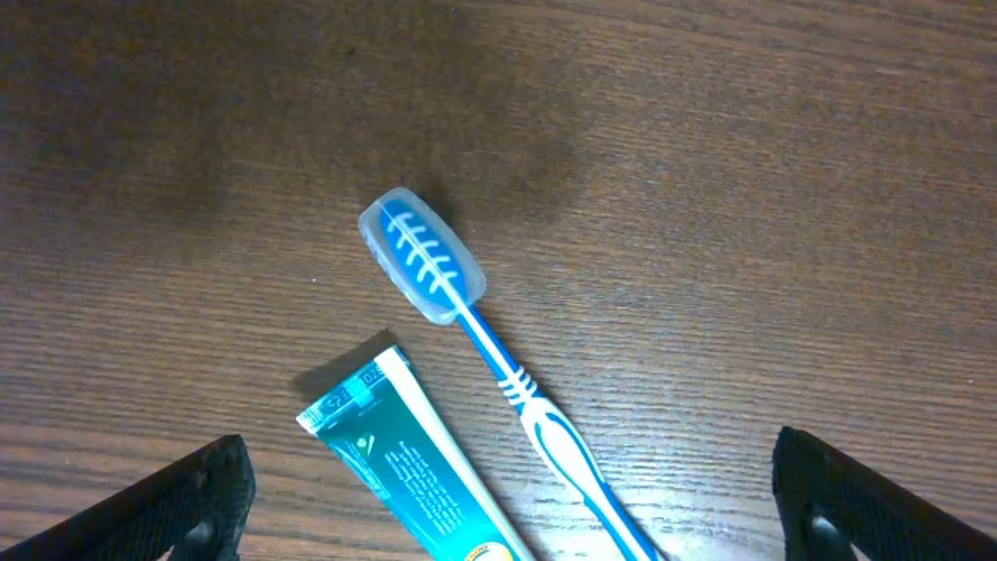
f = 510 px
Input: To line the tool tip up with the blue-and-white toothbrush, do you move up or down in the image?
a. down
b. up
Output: b
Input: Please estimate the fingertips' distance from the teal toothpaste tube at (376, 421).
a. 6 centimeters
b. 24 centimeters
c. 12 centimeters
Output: a
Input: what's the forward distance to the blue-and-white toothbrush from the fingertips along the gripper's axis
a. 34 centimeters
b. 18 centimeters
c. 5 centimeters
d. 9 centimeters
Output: c
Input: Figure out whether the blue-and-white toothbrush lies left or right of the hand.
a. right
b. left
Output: b
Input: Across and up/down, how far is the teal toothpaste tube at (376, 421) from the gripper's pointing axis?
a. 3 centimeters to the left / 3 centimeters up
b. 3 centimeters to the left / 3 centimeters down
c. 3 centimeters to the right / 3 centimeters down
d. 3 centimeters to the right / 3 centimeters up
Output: b
